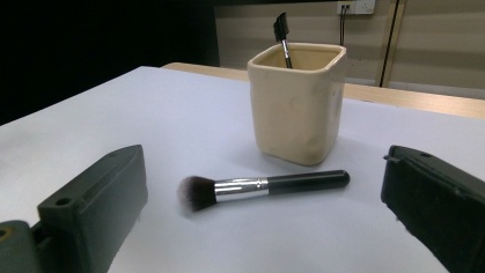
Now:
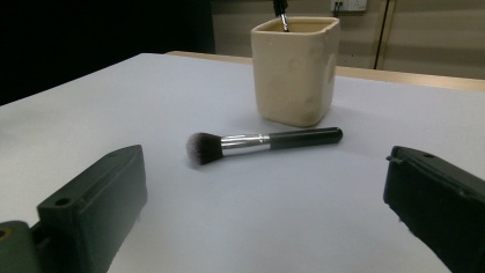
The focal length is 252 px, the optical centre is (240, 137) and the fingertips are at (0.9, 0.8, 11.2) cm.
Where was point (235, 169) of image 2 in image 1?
[230, 218]
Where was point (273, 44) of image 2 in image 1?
[272, 81]
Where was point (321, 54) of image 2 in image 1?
[325, 92]
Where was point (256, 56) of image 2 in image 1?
[254, 92]
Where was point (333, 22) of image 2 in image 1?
[340, 52]
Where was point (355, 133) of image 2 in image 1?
[363, 175]
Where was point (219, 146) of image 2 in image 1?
[212, 192]
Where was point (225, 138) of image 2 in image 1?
[219, 182]
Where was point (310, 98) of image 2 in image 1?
[314, 138]
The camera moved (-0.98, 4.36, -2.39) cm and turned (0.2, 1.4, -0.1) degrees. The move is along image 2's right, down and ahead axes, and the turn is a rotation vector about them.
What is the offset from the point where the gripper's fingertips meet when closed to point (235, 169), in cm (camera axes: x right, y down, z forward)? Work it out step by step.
Same point in image 1: (230, 218)
Lens distortion: small
With the camera's turn undone = (230, 218) rotated by (-0.2, -1.4, 0.1) degrees = (224, 219)
Shift in y = 219 - 169 = 50 px
Pixels from centre = 219 - 137 = 82 px
Depth = (focal length * move down - pixels from centre * move ahead) / shift = (252 * 4.36 - 82 * (-2.39)) / 50 = (1098.72 - (-195.98)) / 50 = 1294.7 / 50 = 25.9 cm
Right of the camera = (x - centre x) * depth / focal length = (235 - 240) * 25.9 / 252 = -0.5 cm
Down from the camera = (y - centre y) * depth / focal length = (169 - 137) * 25.9 / 252 = 3.3 cm
Offset = (right, down, depth) - fingertips = (-0.5, 3.3, 25.9) - (0.9, 0.8, 11.2) = (-1.4, 2.5, 14.7) cm
Between the fingers? no
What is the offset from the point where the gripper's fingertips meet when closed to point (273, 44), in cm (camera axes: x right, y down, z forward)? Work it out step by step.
Same point in image 1: (272, 81)
Lens distortion: small
With the camera's turn undone = (272, 81) rotated by (-0.2, -1.4, 0.1) degrees = (266, 82)
Shift in y = 82 - 44 = 38 px
Pixels from centre = 82 - 137 = -55 px
Depth = (focal length * move down - pixels from centre * move ahead) / shift = (252 * 4.36 - (-55) * (-2.39)) / 38 = (1098.72 - 131.45) / 38 = 967.27 / 38 = 25.5 cm
Right of the camera = (x - centre x) * depth / focal length = (273 - 240) * 25.5 / 252 = 3.3 cm
Down from the camera = (y - centre y) * depth / focal length = (44 - 137) * 25.5 / 252 = -9.4 cm
Offset = (right, down, depth) - fingertips = (3.3, -9.4, 25.5) - (0.9, 0.8, 11.2) = (2.4, -10.2, 14.3) cm
Between the fingers? no
